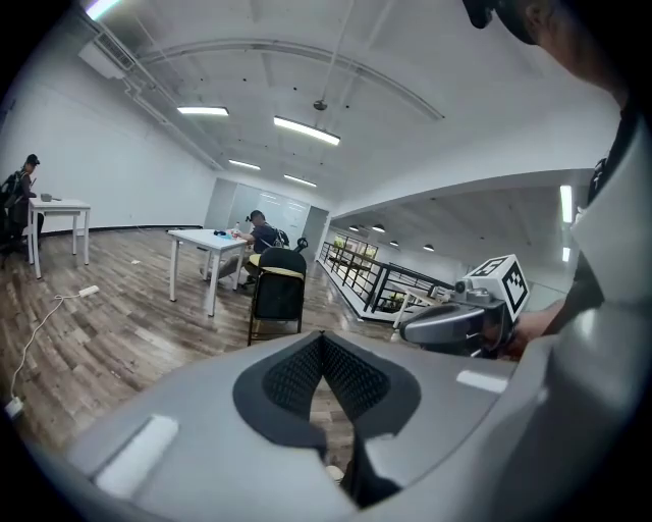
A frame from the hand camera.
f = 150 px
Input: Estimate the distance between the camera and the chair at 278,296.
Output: Seen from the camera, the chair at 278,296 lies at a depth of 129 cm.
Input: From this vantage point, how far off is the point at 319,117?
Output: Relative to the camera, the point at 319,117 sits at a depth of 268 cm.
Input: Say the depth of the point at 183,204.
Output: The point at 183,204 lies at roughly 411 cm from the camera.
